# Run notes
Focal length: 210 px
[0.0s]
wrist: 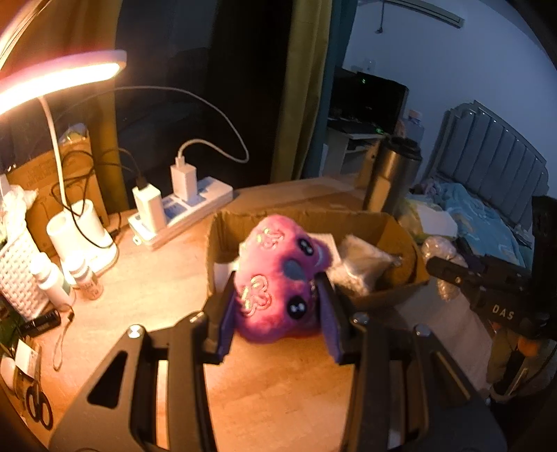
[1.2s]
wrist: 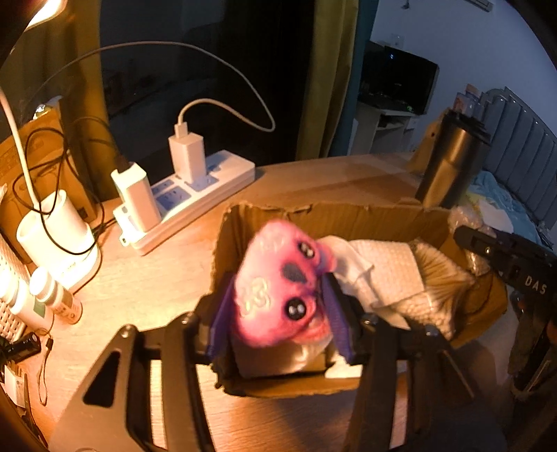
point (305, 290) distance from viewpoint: 0.099 m.
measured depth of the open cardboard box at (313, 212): 0.168 m.
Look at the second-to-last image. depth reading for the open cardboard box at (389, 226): 0.298 m.
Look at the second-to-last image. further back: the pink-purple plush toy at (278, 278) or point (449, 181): Point (449, 181).
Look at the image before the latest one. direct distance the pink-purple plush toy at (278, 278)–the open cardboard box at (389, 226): 0.269 m.
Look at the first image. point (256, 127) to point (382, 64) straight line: 1.526 m.
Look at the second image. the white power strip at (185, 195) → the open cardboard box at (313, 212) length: 0.149 m.
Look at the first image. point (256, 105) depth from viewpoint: 0.827 m.
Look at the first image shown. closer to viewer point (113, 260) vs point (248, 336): Point (248, 336).
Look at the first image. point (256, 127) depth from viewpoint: 0.885 m.
